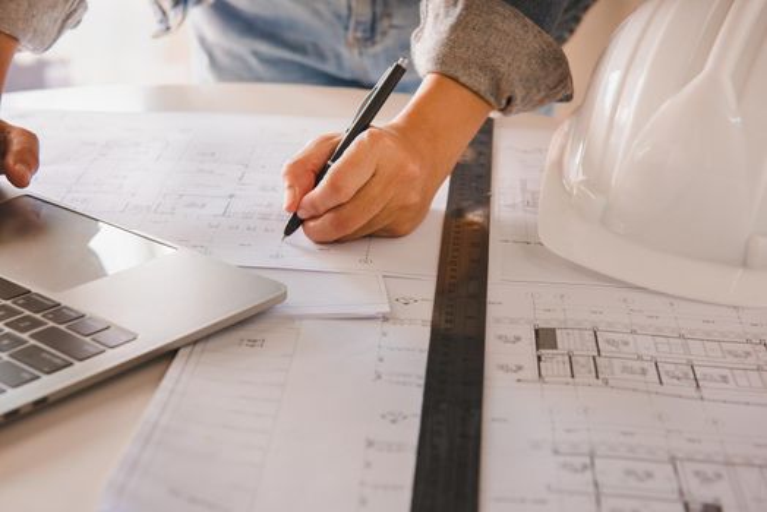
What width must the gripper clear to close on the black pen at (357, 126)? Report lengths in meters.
Approximately 0.009m.
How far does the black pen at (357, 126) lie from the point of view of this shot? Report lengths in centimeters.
Approximately 73.3cm.
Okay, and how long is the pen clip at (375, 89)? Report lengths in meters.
Approximately 0.049m.
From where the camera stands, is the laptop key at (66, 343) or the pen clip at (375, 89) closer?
The laptop key.
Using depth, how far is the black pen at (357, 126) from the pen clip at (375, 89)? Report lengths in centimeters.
Approximately 2.4cm.
